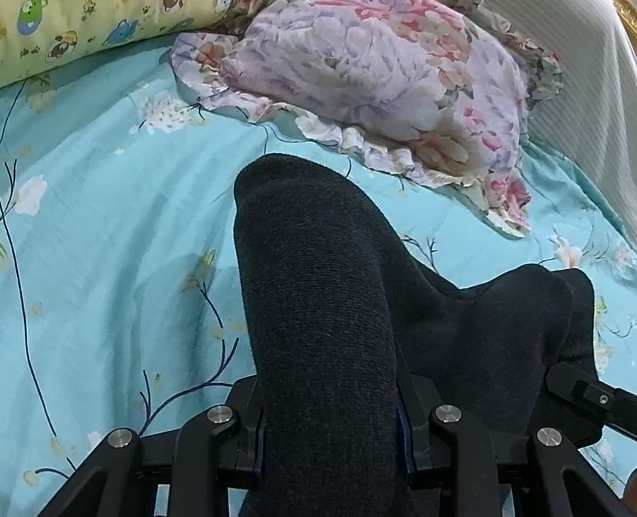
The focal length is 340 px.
**the depth at the surface at (283, 415)? Reply in plain English.**
I'd estimate 8.2 cm.

**the depth at the surface at (284, 430)? Reply in plain English.**
I'd estimate 7.9 cm.

**the depth at the surface at (224, 482)? Reply in plain English.**
I'd estimate 6.5 cm.

**the depth at the surface at (110, 213)? Reply in plain English.**
I'd estimate 18.1 cm.

